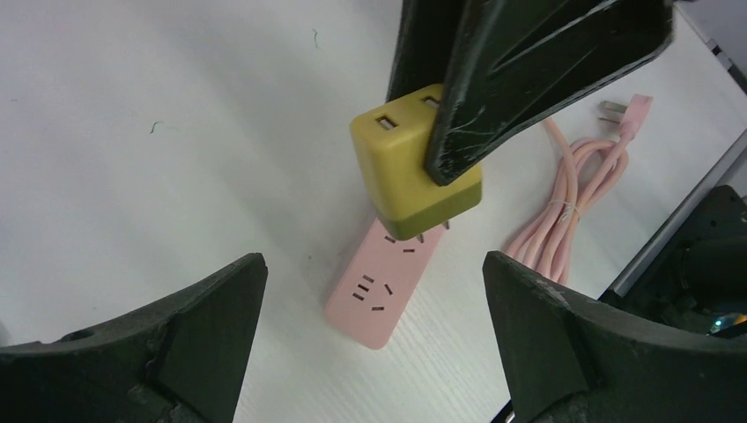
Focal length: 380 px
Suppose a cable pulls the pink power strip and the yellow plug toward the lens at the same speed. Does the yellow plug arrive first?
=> yes
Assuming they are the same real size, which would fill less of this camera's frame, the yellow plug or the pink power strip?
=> the pink power strip
